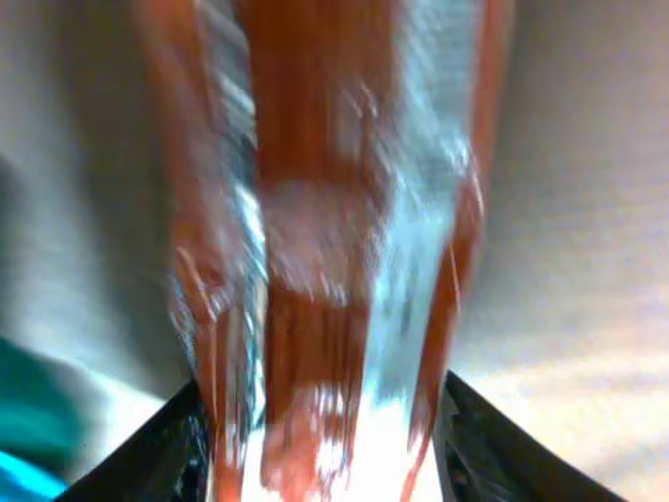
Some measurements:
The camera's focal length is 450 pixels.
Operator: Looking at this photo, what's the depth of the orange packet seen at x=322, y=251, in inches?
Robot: 3.1 in
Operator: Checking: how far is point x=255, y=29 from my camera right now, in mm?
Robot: 63 mm
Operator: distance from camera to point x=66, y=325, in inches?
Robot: 3.3 in
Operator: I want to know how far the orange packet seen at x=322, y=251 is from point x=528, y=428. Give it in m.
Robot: 0.072 m
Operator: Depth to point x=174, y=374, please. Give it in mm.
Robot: 90 mm
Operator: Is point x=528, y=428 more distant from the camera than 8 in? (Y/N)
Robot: N
